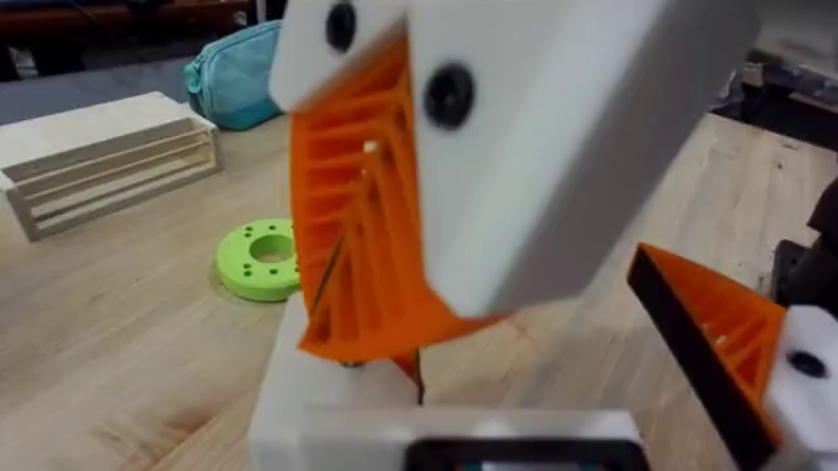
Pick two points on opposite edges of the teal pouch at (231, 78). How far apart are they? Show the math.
True size ~ 11.2 cm
Edges: (231, 128), (232, 34)
Size in pixels = sqrt((232 - 231)**2 + (128 - 34)**2) = 94 px
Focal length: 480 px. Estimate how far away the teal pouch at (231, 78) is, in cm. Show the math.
Depth = focal length * true size / size in pixels = 480 * 11.2 / 94 = 57.2 cm
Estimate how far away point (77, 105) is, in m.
1.237
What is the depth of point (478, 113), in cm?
7.8
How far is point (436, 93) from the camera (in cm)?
8.5
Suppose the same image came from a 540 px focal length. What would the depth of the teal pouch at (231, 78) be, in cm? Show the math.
Depth = focal length * true size / size in pixels = 540 * 11.2 / 94 = 64.3 cm
